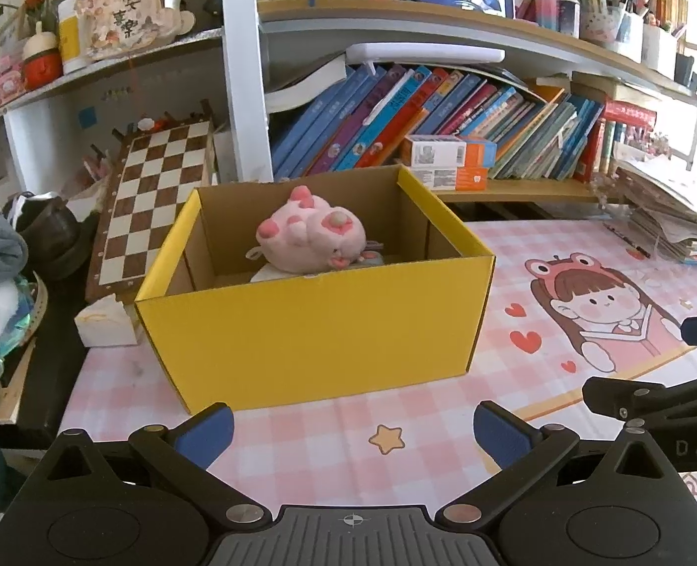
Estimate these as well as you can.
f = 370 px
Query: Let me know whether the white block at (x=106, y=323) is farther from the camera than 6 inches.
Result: Yes.
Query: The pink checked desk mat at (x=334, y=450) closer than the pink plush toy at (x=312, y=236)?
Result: Yes.
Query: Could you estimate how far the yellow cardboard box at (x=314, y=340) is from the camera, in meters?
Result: About 0.243 meters.
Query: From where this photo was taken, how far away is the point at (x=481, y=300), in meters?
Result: About 0.250 meters.
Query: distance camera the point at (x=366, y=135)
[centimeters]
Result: About 54.5 centimeters.
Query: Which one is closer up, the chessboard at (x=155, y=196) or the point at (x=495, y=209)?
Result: The chessboard at (x=155, y=196).
